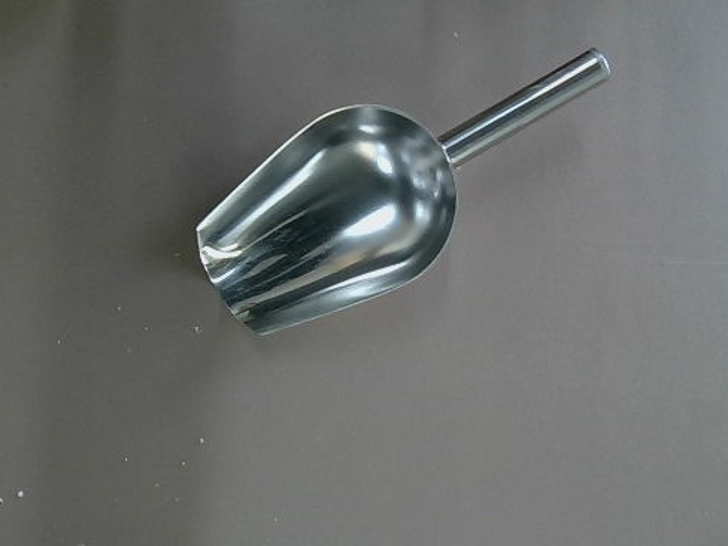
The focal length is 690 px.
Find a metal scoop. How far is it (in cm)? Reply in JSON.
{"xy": [337, 224], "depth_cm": 36.6}
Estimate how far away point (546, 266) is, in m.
0.406
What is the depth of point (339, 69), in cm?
39.5
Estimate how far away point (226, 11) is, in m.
0.389
